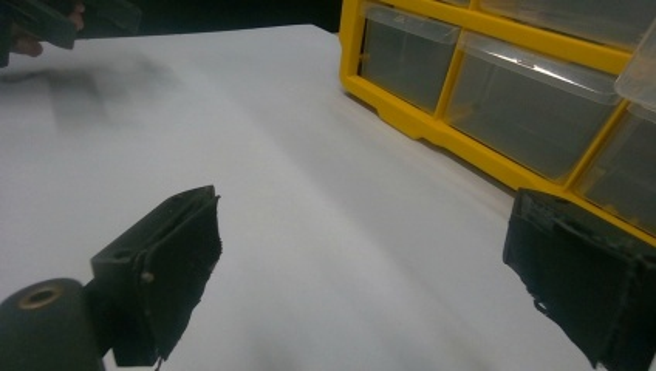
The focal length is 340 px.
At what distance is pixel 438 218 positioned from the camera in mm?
246

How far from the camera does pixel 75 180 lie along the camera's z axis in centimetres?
24.5

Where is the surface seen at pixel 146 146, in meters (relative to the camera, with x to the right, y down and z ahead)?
(-0.155, -0.033, 0.286)

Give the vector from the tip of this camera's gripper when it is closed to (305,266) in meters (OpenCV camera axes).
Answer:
(-0.022, 0.042, 0.090)

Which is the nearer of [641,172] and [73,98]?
[641,172]

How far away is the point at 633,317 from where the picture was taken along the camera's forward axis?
0.193 ft

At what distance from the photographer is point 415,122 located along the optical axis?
32.4cm

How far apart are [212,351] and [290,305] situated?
4.3 cm

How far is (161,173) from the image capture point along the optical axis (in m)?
0.258

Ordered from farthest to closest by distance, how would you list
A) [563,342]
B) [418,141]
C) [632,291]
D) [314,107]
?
[314,107], [418,141], [563,342], [632,291]

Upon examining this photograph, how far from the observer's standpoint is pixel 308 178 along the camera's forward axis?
270mm

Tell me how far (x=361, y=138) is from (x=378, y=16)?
11.9 cm

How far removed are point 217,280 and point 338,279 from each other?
0.069 m

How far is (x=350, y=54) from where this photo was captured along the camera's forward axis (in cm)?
37.1

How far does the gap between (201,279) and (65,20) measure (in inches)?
11.17

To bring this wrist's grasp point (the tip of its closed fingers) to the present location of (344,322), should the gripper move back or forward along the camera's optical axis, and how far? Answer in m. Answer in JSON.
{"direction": "forward", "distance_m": 0.063}

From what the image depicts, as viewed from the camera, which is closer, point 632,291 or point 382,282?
point 632,291

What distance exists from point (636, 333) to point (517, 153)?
235 millimetres

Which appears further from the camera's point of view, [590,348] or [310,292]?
[310,292]

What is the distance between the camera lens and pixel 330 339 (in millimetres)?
168

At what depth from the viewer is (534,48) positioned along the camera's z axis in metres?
0.228

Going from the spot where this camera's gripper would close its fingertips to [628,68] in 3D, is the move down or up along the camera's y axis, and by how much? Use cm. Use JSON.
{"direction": "up", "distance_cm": 5.3}

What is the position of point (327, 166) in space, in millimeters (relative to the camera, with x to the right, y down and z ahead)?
(0, -16, 285)

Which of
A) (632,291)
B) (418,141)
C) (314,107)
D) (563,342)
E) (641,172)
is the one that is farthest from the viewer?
(314,107)

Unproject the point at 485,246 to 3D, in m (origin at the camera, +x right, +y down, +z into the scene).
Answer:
(0.107, 0.042, 0.228)

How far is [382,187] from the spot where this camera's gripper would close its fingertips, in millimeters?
161

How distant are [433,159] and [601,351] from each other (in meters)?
0.255
